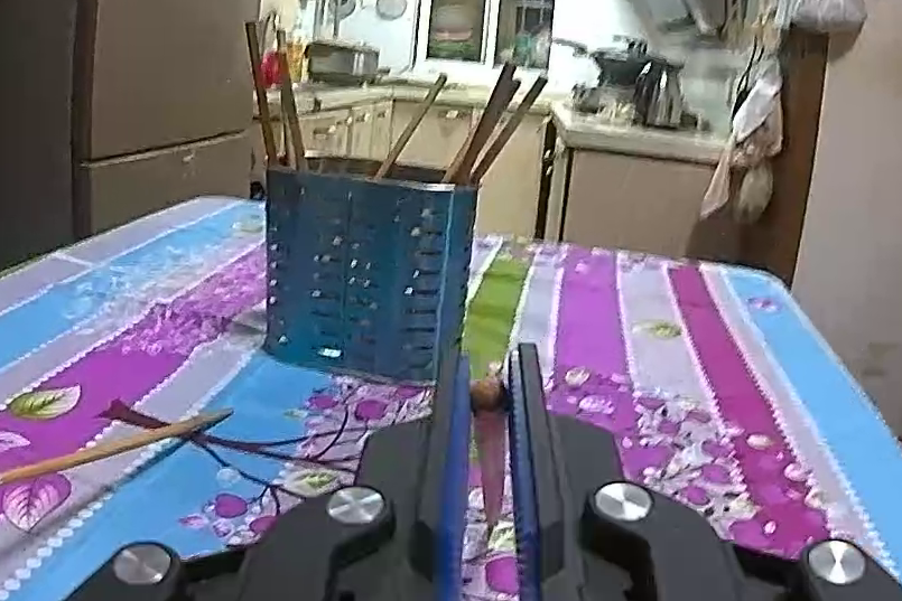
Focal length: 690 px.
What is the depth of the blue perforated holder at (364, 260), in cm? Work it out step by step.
True size ~ 14.0 cm
Edge pixels: (267, 256), (466, 280)
Size in the image = sqrt((466 - 267)**2 + (280 - 256)**2) = 200 px
Distance = focal length * true size / size in the image = 690 * 14.0 / 200 = 48.3 cm
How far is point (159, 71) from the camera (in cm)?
110.3
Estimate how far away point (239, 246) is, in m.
0.720
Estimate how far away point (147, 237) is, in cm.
71.3
